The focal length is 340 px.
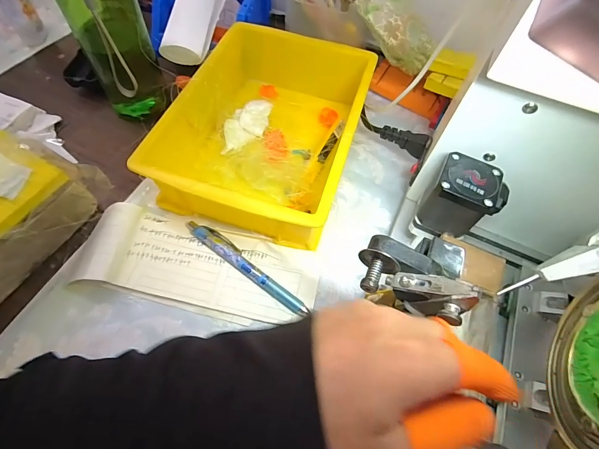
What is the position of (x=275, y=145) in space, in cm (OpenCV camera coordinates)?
(-2.7, -8.8, 36.7)

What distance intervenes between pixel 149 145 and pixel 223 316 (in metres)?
0.164

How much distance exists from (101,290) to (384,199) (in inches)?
11.39

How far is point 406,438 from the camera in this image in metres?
0.138

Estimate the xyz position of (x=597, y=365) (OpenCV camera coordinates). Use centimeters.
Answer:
(15.0, 7.0, 17.7)

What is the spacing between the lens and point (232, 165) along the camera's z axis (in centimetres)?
36.1

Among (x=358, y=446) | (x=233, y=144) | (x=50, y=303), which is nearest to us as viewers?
(x=358, y=446)

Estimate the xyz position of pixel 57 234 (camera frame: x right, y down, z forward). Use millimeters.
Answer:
(-223, 9, 307)

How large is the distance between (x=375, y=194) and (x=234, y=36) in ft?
0.817

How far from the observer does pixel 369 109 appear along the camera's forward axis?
435 millimetres

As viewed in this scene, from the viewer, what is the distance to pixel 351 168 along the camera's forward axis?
389 mm

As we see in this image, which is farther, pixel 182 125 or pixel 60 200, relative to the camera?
pixel 182 125

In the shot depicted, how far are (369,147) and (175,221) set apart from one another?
23.7cm

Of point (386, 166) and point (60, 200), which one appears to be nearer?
point (60, 200)

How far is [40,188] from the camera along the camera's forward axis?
0.258 metres

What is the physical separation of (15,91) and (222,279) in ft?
1.289

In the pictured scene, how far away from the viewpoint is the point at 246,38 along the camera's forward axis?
39.5 centimetres

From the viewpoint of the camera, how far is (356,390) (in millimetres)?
131

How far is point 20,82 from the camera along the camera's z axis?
0.435 metres

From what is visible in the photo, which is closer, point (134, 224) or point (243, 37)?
point (134, 224)

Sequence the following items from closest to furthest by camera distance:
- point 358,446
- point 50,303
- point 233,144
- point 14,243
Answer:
point 358,446 → point 14,243 → point 50,303 → point 233,144

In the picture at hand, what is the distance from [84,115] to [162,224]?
7.95 inches

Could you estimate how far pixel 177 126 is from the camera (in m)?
0.322
